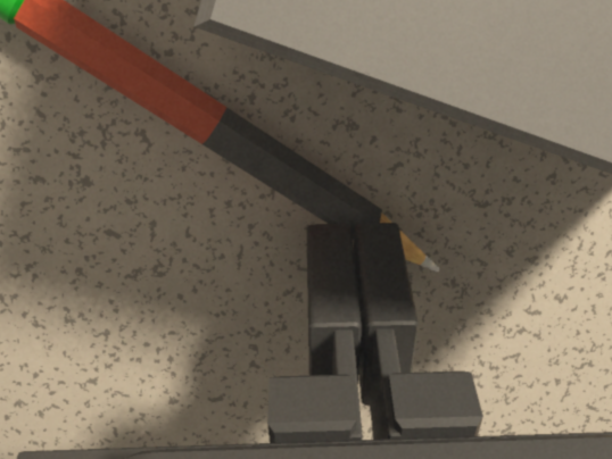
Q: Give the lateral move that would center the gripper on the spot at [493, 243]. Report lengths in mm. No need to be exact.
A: 36 mm to the right
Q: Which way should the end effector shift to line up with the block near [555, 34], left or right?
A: right
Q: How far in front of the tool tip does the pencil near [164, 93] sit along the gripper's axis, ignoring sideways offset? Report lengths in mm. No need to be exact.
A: about 8 mm
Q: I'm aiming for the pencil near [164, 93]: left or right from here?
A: left
